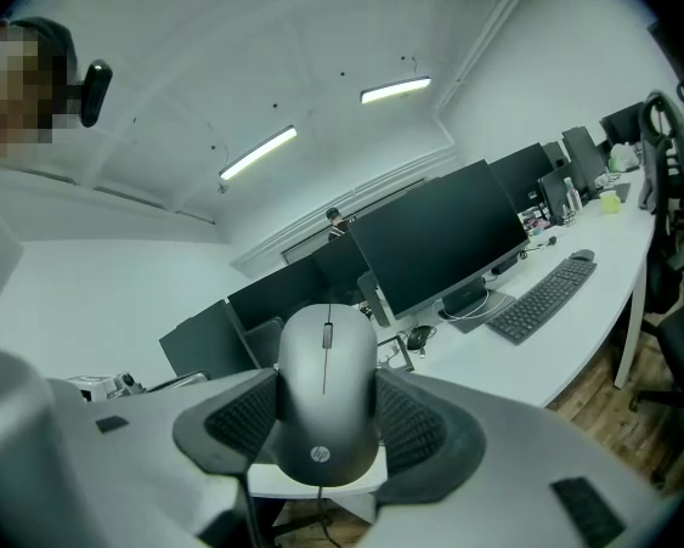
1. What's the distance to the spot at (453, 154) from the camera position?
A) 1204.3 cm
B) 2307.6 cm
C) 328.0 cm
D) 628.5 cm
C
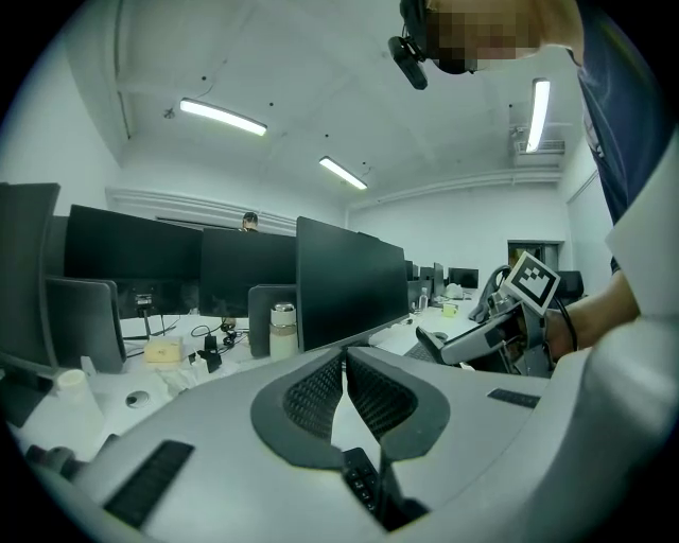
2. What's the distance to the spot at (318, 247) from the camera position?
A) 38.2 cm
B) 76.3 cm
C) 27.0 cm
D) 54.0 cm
A
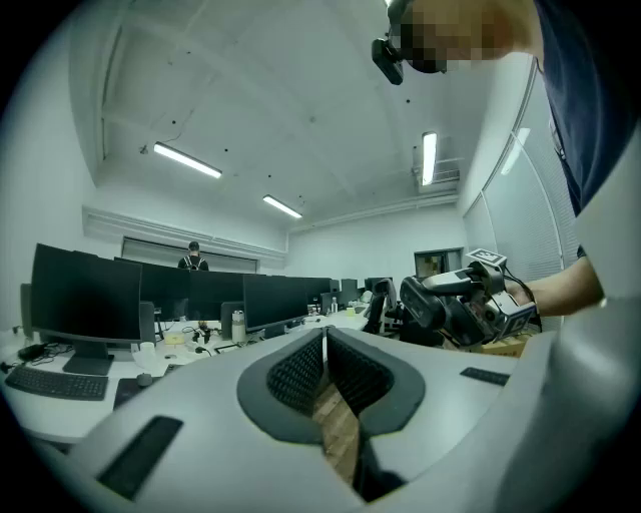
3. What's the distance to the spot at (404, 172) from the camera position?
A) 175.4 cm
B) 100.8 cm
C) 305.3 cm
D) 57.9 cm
C
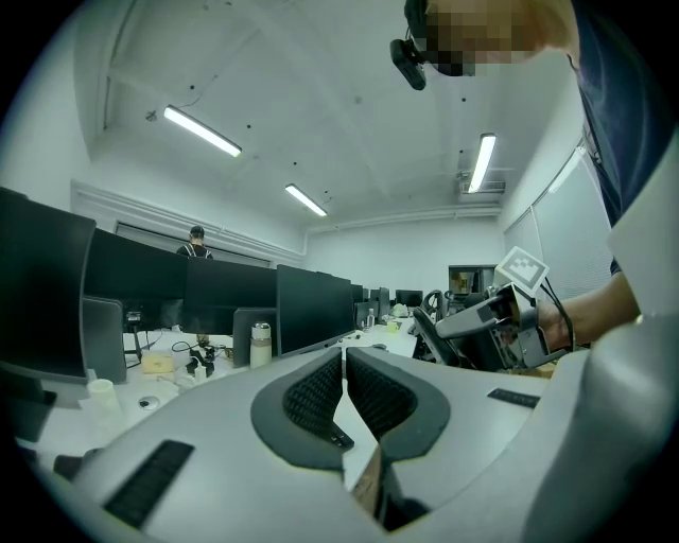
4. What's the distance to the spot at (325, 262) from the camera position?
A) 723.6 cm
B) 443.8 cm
B
